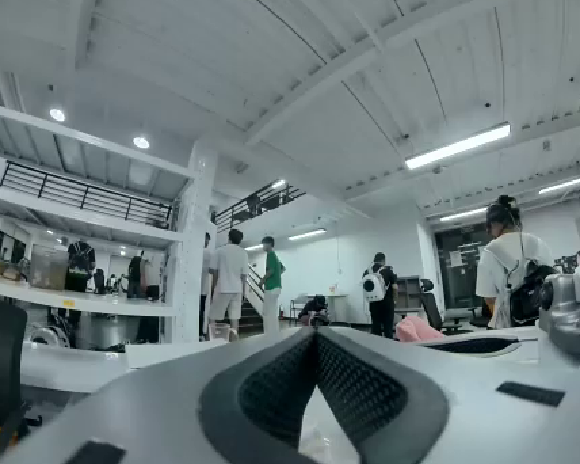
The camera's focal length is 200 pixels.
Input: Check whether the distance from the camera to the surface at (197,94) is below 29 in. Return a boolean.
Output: False
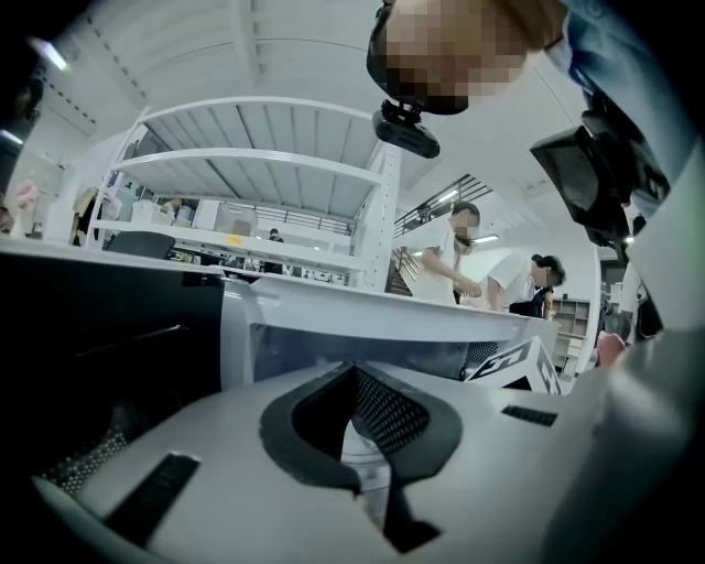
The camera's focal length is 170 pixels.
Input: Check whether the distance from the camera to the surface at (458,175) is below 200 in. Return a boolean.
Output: True
